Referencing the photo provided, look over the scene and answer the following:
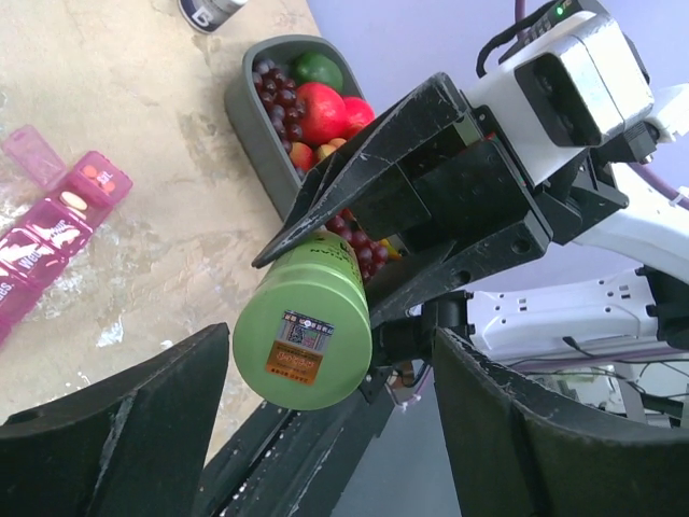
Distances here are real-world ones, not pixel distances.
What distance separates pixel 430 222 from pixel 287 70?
43.3 cm

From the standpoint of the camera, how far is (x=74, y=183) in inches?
12.35

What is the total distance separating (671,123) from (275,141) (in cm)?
36.0

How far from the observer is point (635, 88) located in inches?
5.98

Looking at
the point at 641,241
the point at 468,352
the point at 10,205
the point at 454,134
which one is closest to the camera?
the point at 468,352

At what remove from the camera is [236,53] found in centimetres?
52.5

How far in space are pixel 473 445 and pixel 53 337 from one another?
0.310 m

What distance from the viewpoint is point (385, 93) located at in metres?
0.758

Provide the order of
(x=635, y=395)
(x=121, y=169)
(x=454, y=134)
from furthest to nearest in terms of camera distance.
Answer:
1. (x=635, y=395)
2. (x=121, y=169)
3. (x=454, y=134)

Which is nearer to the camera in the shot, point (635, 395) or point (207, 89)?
point (207, 89)

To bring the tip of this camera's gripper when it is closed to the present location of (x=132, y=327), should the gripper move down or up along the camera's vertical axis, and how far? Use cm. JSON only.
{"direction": "down", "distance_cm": 2.9}

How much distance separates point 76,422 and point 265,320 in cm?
8.0

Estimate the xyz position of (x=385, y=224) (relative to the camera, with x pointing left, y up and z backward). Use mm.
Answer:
(-20, 22, -250)

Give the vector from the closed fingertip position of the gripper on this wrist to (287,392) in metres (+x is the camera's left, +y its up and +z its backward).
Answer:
(0.015, -0.022, -0.002)

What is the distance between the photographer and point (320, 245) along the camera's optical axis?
201 mm

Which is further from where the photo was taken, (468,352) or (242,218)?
(242,218)

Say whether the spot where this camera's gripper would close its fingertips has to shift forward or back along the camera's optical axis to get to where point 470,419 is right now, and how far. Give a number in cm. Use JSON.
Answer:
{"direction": "back", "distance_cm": 5.1}

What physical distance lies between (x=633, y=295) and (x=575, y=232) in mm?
196

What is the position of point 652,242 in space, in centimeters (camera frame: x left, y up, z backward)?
(-24.4, 1.5, -33.6)

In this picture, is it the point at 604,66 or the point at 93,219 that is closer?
the point at 604,66

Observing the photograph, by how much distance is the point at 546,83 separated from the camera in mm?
165

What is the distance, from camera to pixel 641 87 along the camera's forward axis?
0.499 feet

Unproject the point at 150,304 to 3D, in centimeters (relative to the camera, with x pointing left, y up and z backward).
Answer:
(17.2, -3.6, -35.7)

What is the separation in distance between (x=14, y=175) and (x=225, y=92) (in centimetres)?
24.6

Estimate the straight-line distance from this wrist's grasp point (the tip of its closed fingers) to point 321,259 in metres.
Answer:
0.037

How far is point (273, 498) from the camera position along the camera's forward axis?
405mm

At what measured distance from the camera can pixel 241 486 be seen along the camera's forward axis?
0.382 metres
